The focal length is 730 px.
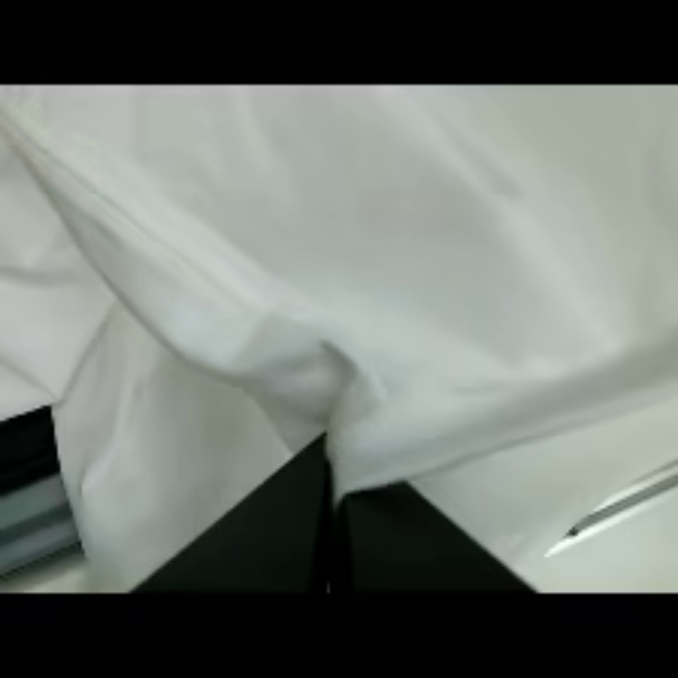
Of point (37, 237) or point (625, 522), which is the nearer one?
point (37, 237)

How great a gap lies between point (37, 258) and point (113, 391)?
0.208ft

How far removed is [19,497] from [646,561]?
0.323m

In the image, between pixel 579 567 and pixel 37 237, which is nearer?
pixel 37 237

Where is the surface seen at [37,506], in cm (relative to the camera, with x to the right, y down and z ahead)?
(-12.4, 6.9, 32.2)

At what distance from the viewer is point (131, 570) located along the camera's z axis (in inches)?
12.39

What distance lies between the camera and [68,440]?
0.312 m

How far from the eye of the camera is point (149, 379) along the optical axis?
1.017 feet

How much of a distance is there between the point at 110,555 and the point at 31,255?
13.1 centimetres

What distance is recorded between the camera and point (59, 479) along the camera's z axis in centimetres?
32.1

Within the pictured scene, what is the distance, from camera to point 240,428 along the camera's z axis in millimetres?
323

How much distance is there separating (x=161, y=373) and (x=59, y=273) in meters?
0.059

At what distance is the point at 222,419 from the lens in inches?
12.62

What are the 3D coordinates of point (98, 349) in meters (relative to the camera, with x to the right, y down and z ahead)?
(-0.091, -0.001, 0.304)

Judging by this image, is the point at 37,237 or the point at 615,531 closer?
the point at 37,237

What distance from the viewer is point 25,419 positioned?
30.8cm

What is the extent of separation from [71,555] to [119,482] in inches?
1.84

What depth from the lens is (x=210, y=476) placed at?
12.75 inches

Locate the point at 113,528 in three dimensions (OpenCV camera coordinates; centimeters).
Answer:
(-8.7, 7.7, 31.4)

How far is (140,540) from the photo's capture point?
314 millimetres

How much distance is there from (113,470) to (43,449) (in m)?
0.031
